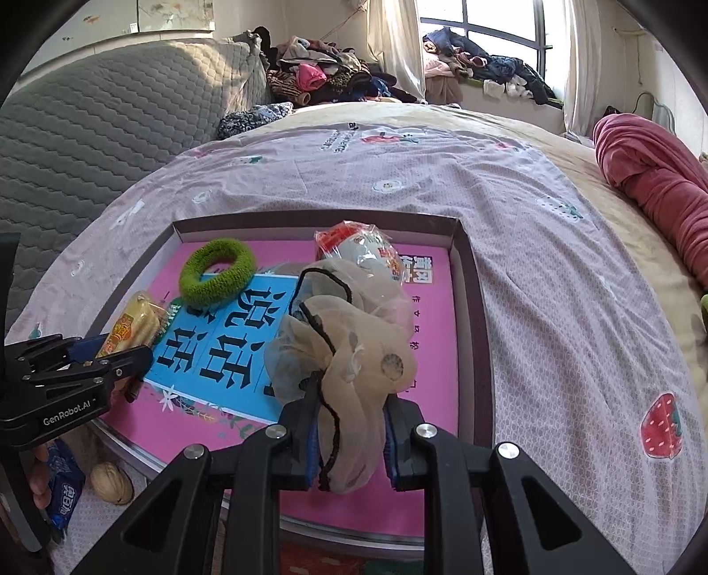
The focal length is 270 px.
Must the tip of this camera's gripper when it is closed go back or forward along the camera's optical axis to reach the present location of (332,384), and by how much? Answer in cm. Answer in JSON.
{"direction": "back", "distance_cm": 3.4}

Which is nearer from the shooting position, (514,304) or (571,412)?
(571,412)

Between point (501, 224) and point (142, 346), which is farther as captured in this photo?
point (501, 224)

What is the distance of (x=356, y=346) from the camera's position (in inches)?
3.89

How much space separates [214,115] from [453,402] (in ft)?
3.986

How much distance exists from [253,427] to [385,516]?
0.085 metres

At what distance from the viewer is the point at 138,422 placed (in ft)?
0.442

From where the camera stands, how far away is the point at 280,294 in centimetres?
20.0

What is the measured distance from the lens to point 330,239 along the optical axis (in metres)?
0.159

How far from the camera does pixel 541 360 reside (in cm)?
14.3

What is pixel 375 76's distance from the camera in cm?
136.2

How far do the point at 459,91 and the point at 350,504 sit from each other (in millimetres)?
2634

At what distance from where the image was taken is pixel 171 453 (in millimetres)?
123

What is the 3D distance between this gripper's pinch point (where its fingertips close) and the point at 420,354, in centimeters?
5.0

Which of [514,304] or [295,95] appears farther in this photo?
[295,95]

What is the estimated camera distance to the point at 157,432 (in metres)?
0.131

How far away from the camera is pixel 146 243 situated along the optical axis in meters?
0.285

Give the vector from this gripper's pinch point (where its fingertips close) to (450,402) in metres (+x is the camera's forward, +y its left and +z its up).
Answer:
(0.006, -0.052, -0.014)

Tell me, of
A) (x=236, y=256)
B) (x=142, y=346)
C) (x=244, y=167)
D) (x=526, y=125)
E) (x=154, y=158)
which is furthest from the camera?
(x=526, y=125)

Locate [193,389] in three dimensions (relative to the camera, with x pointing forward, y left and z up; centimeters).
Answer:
(15.2, 10.4, -5.3)

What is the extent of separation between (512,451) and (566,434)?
3.81 inches

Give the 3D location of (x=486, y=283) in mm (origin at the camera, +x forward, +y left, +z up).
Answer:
(189, -103, 20)

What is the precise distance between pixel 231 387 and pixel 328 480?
0.303 ft

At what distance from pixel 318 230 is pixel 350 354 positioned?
0.162 meters

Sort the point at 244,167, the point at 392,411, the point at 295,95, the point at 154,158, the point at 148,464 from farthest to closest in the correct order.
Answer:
the point at 295,95 → the point at 154,158 → the point at 244,167 → the point at 148,464 → the point at 392,411

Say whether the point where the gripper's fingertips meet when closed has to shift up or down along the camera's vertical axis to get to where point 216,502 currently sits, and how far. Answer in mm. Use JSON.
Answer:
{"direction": "down", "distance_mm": 18}

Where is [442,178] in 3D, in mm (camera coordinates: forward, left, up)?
(299, -114, 165)
